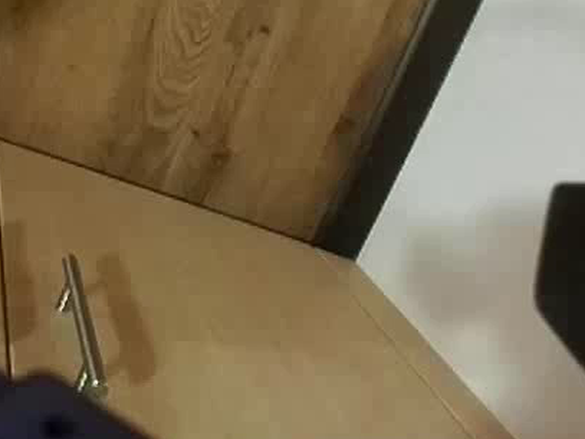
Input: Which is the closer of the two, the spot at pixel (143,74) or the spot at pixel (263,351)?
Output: the spot at pixel (263,351)
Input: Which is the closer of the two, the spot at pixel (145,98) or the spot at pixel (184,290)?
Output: the spot at pixel (184,290)
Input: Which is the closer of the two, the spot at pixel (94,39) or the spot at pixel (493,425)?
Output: the spot at pixel (493,425)
